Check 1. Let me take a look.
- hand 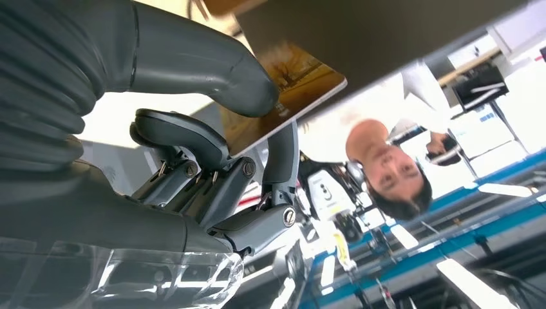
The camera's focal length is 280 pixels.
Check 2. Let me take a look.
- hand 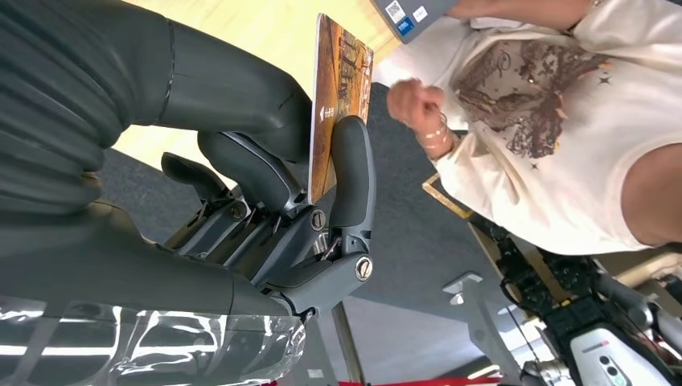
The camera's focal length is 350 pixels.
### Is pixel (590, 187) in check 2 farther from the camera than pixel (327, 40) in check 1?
yes

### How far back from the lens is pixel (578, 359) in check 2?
53.1 inches

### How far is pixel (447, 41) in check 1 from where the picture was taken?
9.6 inches

